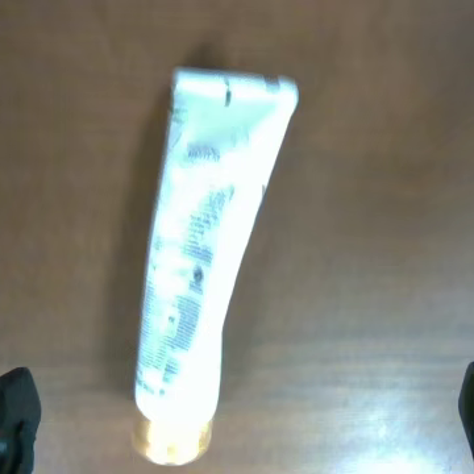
The axial distance from the jaws to the white Pantene tube at [232, 107] is 6.2 inches.
Getting the TCP in line with the white Pantene tube at [232, 107] takes 0.4 inches left and 1.4 inches up.
